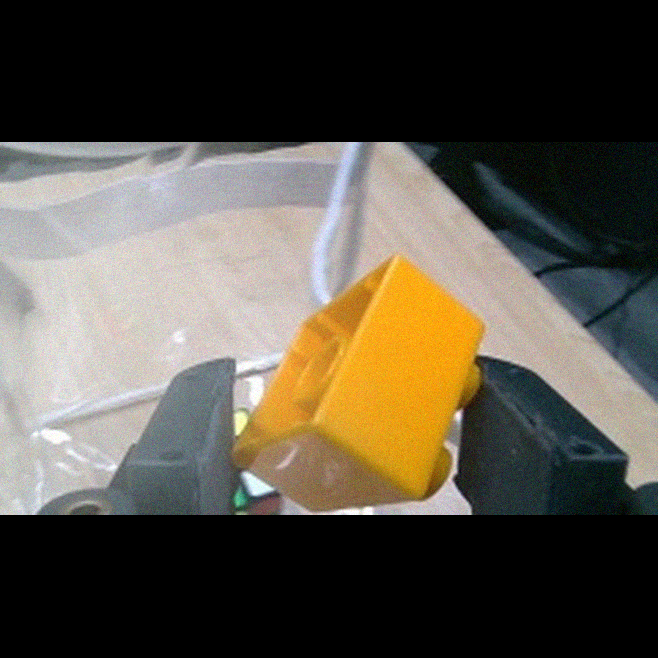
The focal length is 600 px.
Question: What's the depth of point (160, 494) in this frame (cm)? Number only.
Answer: 6.7

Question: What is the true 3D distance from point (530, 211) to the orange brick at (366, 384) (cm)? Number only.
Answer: 181.8

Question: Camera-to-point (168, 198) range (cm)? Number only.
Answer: 27.1

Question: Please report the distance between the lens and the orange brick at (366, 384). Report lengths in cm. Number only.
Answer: 7.8

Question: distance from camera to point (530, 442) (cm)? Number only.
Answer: 7.6

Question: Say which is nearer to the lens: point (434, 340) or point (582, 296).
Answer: point (434, 340)

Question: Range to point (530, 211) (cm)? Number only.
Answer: 176.9

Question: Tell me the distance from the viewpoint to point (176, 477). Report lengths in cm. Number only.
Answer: 6.7

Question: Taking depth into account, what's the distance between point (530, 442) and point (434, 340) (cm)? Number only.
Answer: 1.9

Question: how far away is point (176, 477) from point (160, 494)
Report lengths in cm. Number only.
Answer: 0.3

